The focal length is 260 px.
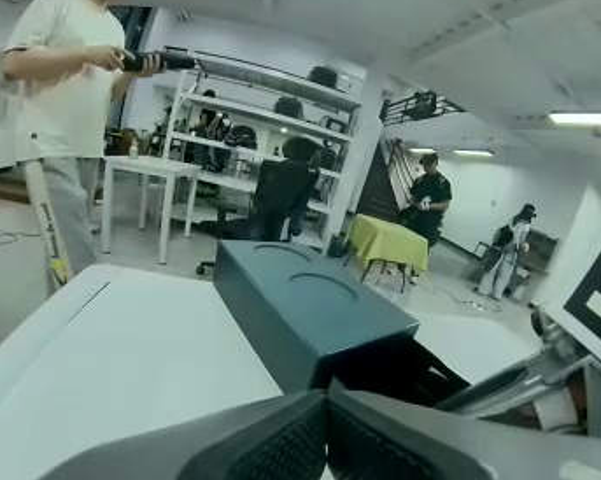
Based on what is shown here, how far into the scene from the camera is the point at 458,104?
3.239 meters

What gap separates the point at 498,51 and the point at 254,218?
3.044 metres

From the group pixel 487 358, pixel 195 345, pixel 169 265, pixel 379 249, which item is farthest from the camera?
pixel 379 249

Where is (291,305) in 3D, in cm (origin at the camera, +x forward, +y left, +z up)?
(23.9, 0.9, -6.1)

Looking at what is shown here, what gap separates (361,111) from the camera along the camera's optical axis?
3.146 metres

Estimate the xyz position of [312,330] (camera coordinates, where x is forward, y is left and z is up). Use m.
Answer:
(0.208, -0.009, -0.074)

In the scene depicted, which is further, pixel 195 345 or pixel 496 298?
pixel 496 298

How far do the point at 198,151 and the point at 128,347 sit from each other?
452.0 centimetres

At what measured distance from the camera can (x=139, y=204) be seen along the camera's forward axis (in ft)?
11.086

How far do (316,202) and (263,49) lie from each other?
6218mm

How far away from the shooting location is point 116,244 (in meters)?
2.154

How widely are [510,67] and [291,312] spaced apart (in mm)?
3716

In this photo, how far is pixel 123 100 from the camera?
6454 millimetres

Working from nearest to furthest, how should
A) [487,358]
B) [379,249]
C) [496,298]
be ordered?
[487,358]
[379,249]
[496,298]

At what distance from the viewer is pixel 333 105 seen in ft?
10.005

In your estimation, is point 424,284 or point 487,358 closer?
point 487,358

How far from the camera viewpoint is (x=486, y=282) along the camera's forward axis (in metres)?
3.511

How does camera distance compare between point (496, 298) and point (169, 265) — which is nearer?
point (169, 265)

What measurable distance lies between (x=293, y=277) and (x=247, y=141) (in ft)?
9.207

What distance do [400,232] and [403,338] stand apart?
2416 millimetres

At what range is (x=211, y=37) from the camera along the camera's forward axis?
6.457m

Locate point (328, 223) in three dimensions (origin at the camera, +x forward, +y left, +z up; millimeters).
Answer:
(3321, -350, 214)

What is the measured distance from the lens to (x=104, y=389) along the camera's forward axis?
0.556 feet
